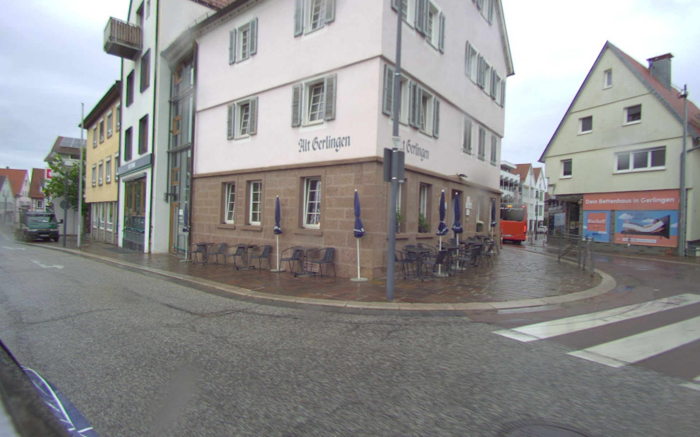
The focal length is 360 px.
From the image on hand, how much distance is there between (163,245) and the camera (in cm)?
1658

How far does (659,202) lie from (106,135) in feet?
118

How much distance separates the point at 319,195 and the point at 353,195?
60.0 inches

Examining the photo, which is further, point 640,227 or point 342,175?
point 640,227

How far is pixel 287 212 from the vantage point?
422 inches

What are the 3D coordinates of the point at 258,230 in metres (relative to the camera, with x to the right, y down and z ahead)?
(-2.90, 0.36, 11.42)

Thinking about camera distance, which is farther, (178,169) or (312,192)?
(178,169)

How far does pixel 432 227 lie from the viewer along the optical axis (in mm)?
11104

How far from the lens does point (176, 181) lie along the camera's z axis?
16924mm

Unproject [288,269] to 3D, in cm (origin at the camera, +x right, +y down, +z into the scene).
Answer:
(-178, 143, 1053)

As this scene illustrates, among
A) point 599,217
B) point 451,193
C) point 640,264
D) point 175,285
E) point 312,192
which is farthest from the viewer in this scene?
point 599,217

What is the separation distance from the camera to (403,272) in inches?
385

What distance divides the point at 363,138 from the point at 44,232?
29409mm

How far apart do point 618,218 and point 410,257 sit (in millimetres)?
17473

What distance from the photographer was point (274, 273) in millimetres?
10598

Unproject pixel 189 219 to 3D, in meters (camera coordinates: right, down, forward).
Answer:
(-6.21, 0.06, 14.00)

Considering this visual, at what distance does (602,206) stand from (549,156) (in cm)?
465

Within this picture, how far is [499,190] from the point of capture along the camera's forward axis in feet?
54.5

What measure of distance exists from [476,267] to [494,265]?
0.77 m

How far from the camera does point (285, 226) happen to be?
10740mm

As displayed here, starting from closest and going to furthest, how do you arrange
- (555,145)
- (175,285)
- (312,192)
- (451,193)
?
(312,192) < (451,193) < (175,285) < (555,145)

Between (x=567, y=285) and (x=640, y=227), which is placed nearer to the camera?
(x=567, y=285)

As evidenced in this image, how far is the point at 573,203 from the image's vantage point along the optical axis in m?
25.5
